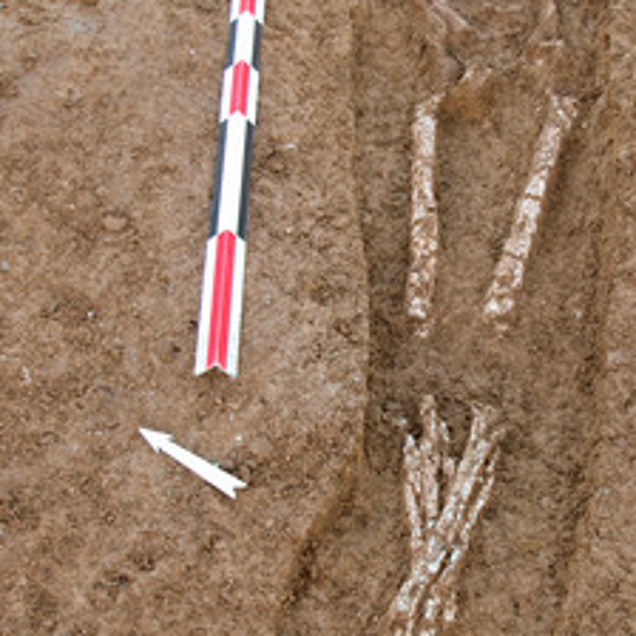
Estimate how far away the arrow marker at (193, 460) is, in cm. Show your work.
Edge pixels: (139, 428), (240, 492)
True size parallel to the image plane ≈ 38.9 cm
Size in pixels = √((240 − 139)² + (492 − 428)²) = 120 px
Focal length ≈ 1190 px
Depth = focal length × true size / size in pixels = 1190 × 38.9 / 120 = 385.8 cm
